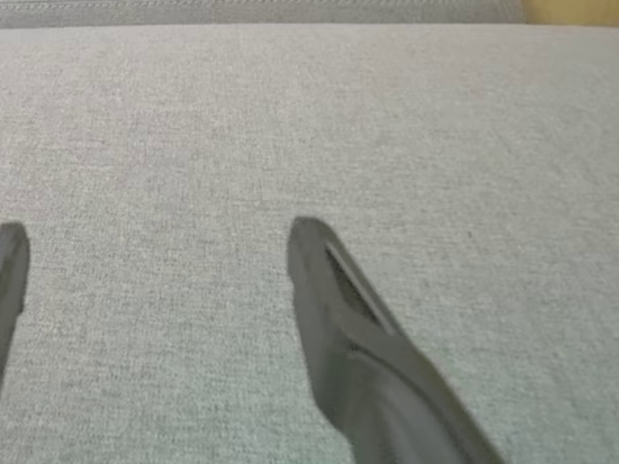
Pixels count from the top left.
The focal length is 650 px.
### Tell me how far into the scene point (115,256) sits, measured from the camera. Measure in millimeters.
Looks like 207 mm.

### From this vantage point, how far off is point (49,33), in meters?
I'd say 0.370 m.

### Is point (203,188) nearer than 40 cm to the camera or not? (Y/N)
Y

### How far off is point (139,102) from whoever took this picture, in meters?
It's 0.287 m away.

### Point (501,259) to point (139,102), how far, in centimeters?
That's roughly 16.3 cm.

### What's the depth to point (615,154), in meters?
0.294 m from the camera.

